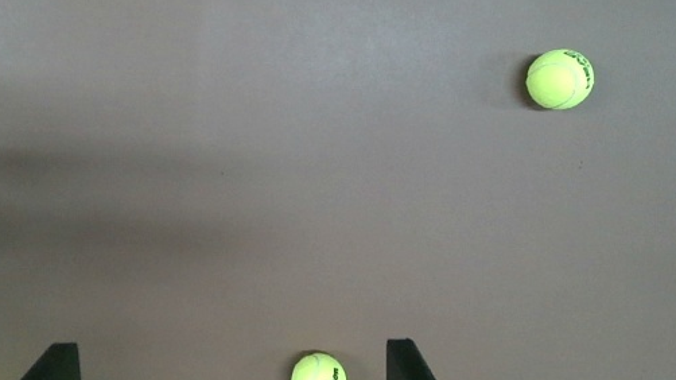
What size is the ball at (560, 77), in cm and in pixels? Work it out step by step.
Real span ~ 6.4 cm
Edge pixels: (560, 49), (560, 108)
Span in pixels = 108 - 49 = 59 px
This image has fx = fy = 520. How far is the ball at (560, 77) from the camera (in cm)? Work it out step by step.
Depth = focal length * real span / span in pixels = 520 * 6.4 / 59 = 56.4 cm
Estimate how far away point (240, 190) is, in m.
0.64
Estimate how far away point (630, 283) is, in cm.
64.3
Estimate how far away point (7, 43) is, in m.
0.62
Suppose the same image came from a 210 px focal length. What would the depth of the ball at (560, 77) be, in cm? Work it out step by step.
Depth = focal length * real span / span in pixels = 210 * 6.4 / 59 = 22.8 cm
